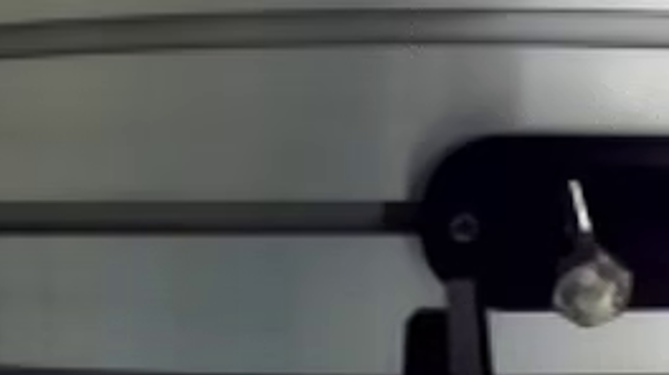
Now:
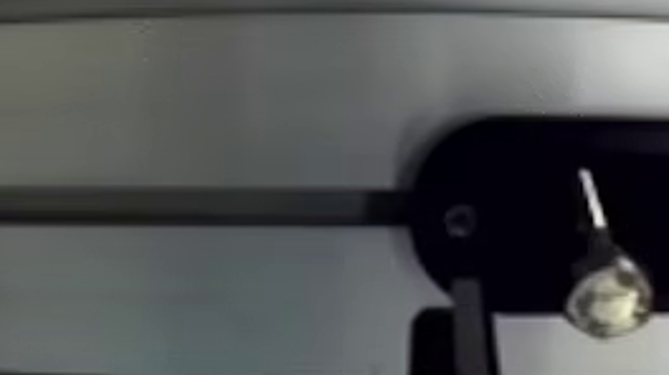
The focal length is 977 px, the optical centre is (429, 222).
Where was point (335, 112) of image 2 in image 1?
[353, 133]
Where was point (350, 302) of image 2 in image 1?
[368, 302]
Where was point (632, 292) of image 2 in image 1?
[611, 284]
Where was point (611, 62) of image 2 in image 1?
[599, 85]
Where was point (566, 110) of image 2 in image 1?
[558, 128]
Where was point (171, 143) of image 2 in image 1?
[207, 160]
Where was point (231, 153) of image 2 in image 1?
[262, 169]
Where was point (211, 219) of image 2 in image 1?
[244, 228]
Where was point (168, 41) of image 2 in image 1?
[205, 70]
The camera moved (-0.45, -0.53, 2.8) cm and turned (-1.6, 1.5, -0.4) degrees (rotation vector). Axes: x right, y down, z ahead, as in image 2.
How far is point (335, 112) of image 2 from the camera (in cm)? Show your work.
Same point in image 1: (353, 133)
Lens distortion: small
Corrected for the turn = (353, 133) rotated by (1.6, -1.5, 0.4) degrees = (328, 105)
Disparity in x = 328 - 335 = -7 px, too small to triangulate
Depth by eye ≈ 22.1 cm
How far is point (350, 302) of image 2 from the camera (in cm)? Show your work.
Same point in image 1: (368, 302)
Lens distortion: small
Corrected for the turn = (368, 302) rotated by (1.6, -1.5, 0.4) degrees = (342, 274)
Disparity in y = 274 - 302 = -28 px
Pixels from centre = 274 - 222 = 52 px
Depth = (focal length · move down - pixels from centre · move ahead) / disparity = (977 · (-0.53) - 52 · 2.8) / (-28) = (-517.81 - 145.6) / (-28) = -663.41 / (-28) = 23.7 cm
